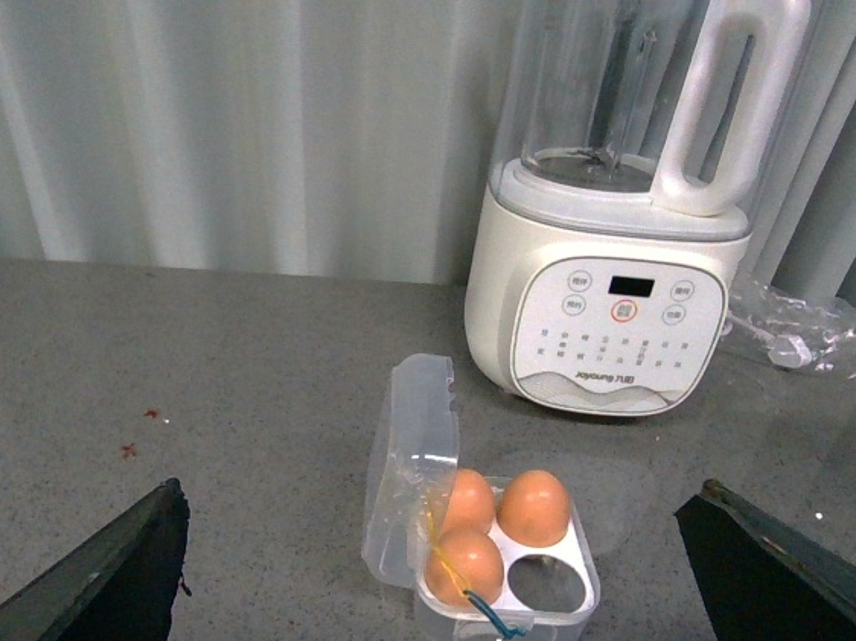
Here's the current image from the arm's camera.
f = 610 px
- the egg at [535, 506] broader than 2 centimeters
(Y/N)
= Y
